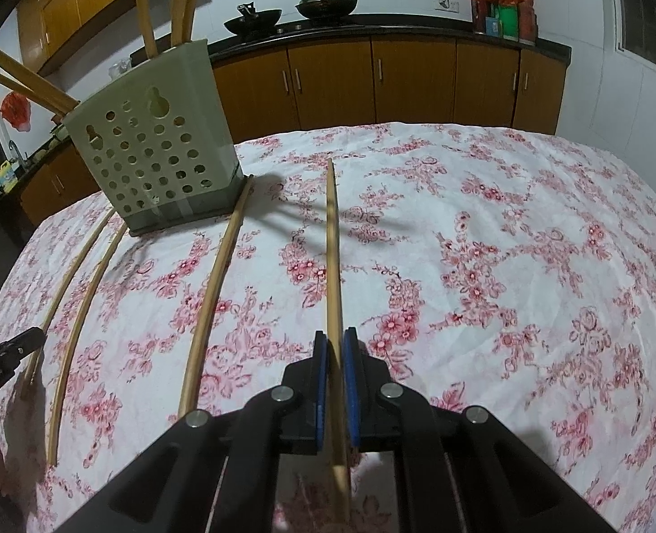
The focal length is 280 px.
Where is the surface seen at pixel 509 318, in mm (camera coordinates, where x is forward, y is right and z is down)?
(124, 98, 27)

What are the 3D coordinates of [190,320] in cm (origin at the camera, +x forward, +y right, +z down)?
(15.2, -8.4, 3.2)

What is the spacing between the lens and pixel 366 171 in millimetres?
238

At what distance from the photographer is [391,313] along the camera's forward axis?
13.9cm

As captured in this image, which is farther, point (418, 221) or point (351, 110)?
point (351, 110)

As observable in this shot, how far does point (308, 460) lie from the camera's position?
0.096 metres

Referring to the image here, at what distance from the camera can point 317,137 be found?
30.0cm

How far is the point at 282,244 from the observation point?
7.33 inches

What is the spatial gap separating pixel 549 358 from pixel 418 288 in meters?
0.085

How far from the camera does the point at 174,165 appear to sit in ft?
0.601

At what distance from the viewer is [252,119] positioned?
48.34 inches

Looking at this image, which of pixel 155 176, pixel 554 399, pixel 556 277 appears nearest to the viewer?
pixel 554 399

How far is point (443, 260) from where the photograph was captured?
158 mm

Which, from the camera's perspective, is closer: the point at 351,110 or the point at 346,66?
the point at 346,66

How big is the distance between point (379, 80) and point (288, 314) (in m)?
1.330

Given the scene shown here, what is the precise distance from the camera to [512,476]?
1.54 inches

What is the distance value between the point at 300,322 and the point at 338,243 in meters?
0.061

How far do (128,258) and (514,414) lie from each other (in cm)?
30.0

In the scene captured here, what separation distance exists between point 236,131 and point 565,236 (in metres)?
1.460

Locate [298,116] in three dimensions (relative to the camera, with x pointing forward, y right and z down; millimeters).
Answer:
(1229, -149, -747)

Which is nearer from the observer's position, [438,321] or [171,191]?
[438,321]

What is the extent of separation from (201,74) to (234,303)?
6.50 inches

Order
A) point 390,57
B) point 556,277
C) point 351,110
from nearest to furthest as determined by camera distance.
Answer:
point 556,277, point 390,57, point 351,110
